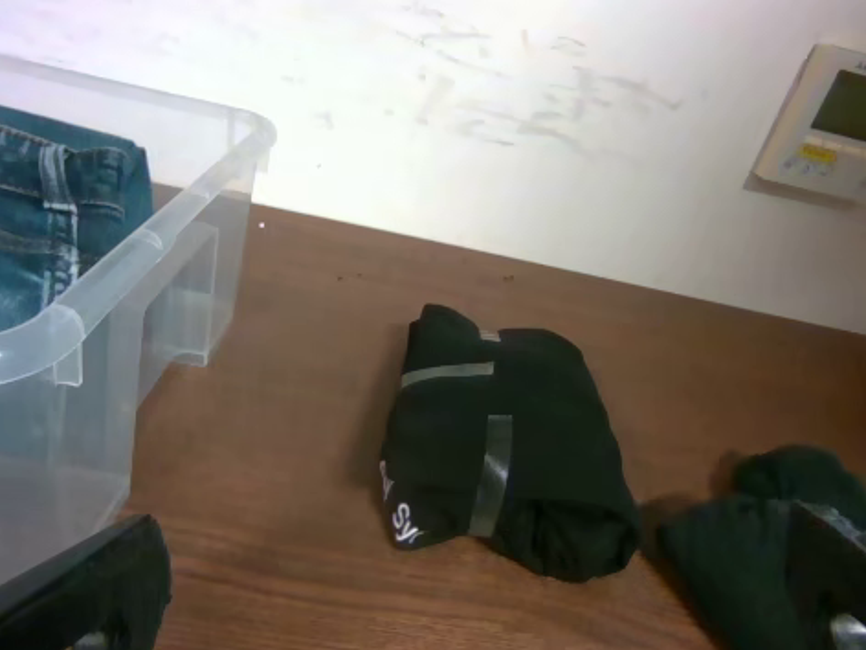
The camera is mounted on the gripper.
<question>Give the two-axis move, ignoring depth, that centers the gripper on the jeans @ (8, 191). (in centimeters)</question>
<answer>21.5 cm to the left and 1.3 cm up</answer>
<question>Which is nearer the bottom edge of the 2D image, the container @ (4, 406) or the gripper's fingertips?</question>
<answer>the gripper's fingertips</answer>
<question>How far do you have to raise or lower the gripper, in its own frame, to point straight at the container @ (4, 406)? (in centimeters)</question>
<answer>2.7 cm down</answer>
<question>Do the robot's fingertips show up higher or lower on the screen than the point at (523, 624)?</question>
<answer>higher</answer>
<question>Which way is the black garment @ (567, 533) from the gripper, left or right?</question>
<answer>right</answer>
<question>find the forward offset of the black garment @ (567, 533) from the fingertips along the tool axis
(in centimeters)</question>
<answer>14.7 cm</answer>
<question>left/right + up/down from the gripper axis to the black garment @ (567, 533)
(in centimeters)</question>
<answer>5.6 cm to the right and 13.7 cm down</answer>
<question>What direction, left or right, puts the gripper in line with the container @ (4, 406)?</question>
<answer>left</answer>
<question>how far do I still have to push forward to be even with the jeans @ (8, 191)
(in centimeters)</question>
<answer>21.4 cm</answer>
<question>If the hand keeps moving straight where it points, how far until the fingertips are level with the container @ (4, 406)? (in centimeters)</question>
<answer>8.4 cm</answer>
